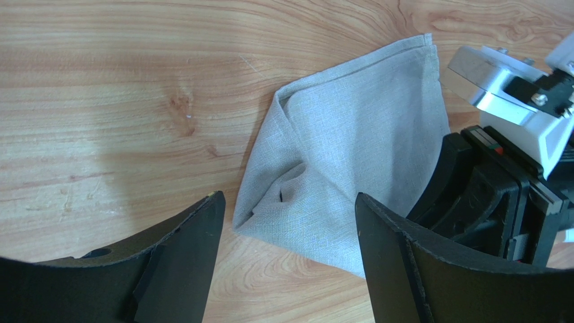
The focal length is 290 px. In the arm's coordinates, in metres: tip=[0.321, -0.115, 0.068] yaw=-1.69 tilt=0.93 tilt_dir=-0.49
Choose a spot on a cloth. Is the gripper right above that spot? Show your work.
Cloth: at (353, 130)
Where the gripper would land: (252, 188)
Gap right in the image ≈ 0.086 m
Gap up in the image ≈ 0.044 m
Image right, in the arm's axes = (cos(yaw), sin(yaw)) = (cos(-1.69), sin(-1.69)) = (-0.119, -0.993)
Image up, in the arm's axes = (-sin(yaw), cos(yaw)) = (0.993, -0.119)
Move = gap right · image right + gap up · image up = 0.086 · (-0.119, -0.993) + 0.044 · (0.993, -0.119) = (0.033, -0.091) m
New position = tip + move = (0.321, -0.115) + (0.033, -0.091) = (0.354, -0.206) m
Distance to move = √(0.033² + (-0.091)²) = 0.097 m
Lined up (within 0.02 m)? 0.097 ≥ 0.02, so no
